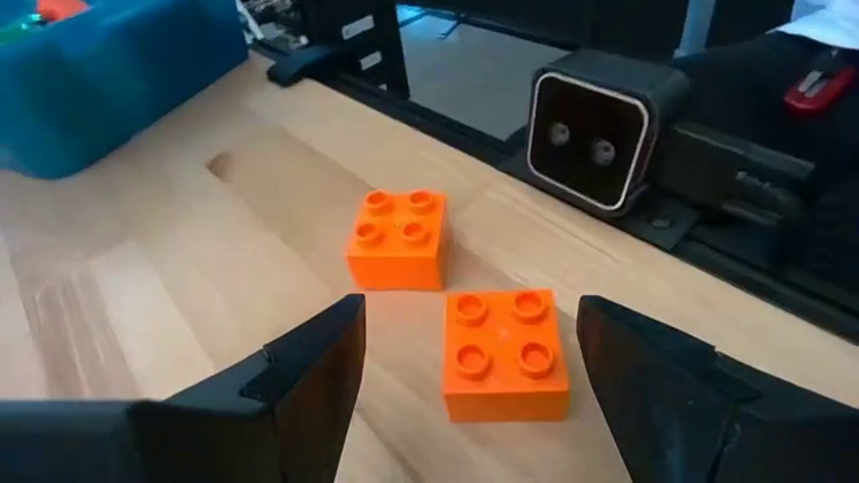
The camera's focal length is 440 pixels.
Question: Should the gripper translate right or left in the image frame to decrease separation from the blue tray at 114,65? Answer in JSON.
Answer: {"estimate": "left"}

Question: which is farther from the gripper fingertips, the small orange block at 397,234 or the near-edge orange block at 505,380? Answer in JSON.
Answer: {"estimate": "small orange block"}

Question: In this photo, which way must the small orange block at 397,234 travel vertically to reach the blue tray at 114,65: up or down? Answer in JSON.
Answer: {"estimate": "up"}

Question: If the small orange block at 397,234 stays put, does the blue tray at 114,65 need a nudge closer to the camera or farther from the camera to meet it? Answer in JSON.
Answer: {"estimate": "closer"}

